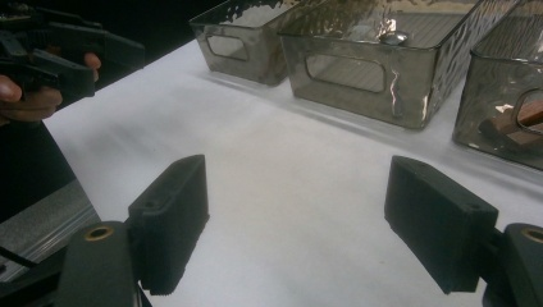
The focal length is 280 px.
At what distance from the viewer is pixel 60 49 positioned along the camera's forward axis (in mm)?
262

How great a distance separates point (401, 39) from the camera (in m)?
0.352

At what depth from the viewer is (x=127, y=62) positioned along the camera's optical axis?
283 millimetres

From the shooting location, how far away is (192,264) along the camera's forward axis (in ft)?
0.659

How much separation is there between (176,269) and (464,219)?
7.4 cm

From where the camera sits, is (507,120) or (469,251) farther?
(507,120)

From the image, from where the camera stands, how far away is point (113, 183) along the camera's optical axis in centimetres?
29.0

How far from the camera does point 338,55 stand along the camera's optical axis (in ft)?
0.799

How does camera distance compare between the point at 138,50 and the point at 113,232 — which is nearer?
the point at 113,232

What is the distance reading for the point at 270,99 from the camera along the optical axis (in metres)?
0.339

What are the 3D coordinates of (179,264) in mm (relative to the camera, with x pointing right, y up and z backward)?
(-25, -31, -76)

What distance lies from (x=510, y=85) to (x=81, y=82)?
0.292 m

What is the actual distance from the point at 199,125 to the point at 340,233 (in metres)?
0.213

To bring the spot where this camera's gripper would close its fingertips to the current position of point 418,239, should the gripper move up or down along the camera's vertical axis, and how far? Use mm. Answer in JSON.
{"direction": "down", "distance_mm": 20}

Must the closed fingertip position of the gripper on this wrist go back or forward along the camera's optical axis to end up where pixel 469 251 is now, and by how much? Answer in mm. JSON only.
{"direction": "back", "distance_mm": 43}

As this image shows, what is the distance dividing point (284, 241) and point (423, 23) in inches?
14.51

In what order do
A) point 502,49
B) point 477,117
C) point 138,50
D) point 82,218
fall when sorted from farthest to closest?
point 82,218 → point 138,50 → point 502,49 → point 477,117

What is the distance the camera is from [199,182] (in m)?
0.091

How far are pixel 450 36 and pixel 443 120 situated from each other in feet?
0.246

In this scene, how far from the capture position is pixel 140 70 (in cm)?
50.8

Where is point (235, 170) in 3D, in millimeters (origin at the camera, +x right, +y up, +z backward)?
(-34, -16, -262)

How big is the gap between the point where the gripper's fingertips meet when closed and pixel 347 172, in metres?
0.130

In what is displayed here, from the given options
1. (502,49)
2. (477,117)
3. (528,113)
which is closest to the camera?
(528,113)

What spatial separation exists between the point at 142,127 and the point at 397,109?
301mm

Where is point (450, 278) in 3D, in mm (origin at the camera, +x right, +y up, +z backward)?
(47, -33, -72)

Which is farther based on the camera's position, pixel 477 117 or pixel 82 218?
pixel 82 218

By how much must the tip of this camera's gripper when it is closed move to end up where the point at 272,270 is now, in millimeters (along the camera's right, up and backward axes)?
(-8, -71, -72)
